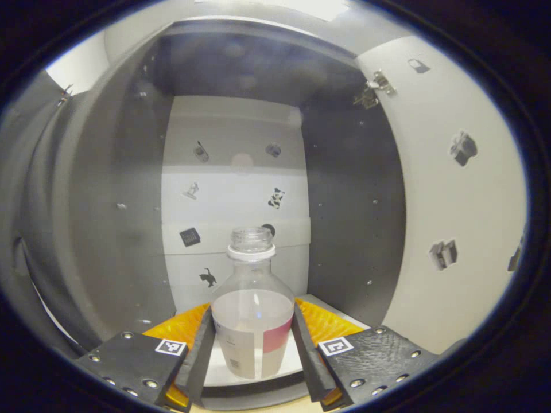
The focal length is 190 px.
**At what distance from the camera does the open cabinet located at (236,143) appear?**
16.5 inches

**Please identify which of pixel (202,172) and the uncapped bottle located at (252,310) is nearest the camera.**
the uncapped bottle located at (252,310)

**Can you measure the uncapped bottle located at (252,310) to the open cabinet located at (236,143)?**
16.4 inches

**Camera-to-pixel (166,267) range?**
13.0 inches

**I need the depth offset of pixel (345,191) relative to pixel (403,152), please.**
5.7 inches

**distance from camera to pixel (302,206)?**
18.5 inches

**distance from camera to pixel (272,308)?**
3.8 inches

